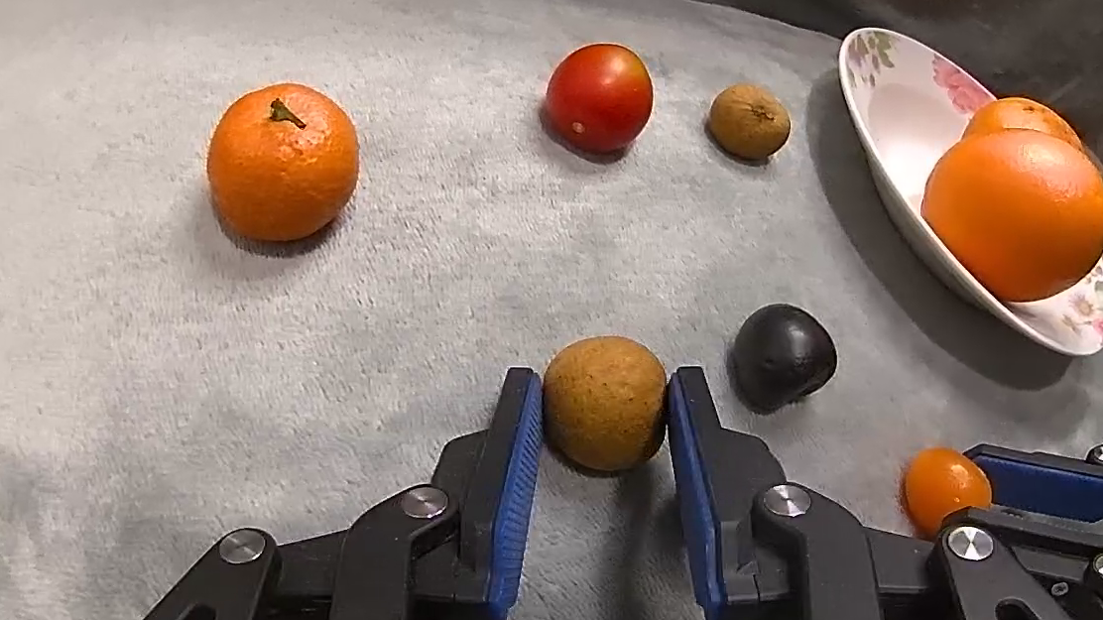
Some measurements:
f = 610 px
Q1. Suppose the red tomato at pixel (598, 96) stays put and the mandarin at pixel (283, 163) gets nudged toward it. Seen from the camera, does the mandarin at pixel (283, 163) slide right or left?
A1. Right.

Q2. If I put my fingers on the left side of the mandarin at pixel (283, 163), from the camera's view, are they between the mandarin at pixel (283, 163) and the red tomato at pixel (598, 96)?
A2. No.

Q3. Is `depth(the red tomato at pixel (598, 96)) - depth(the mandarin at pixel (283, 163))` positive or negative?
A3. Positive.

